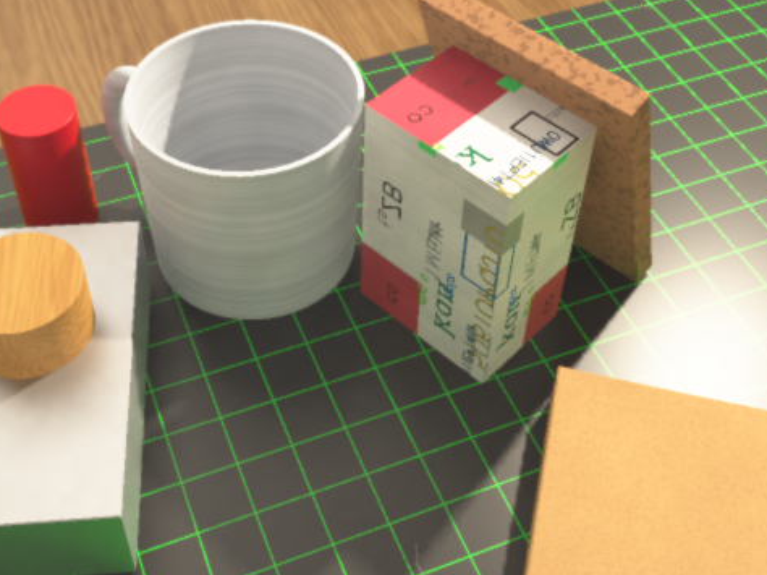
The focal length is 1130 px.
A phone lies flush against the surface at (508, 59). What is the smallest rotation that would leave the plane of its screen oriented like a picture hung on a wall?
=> 19°
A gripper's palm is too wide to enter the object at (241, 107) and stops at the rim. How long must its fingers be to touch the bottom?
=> 80 millimeters
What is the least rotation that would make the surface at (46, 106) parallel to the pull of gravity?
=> 90°
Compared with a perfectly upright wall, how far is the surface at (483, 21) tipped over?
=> 69°
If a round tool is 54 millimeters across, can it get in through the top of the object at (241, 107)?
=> Yes
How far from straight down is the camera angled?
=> 40°
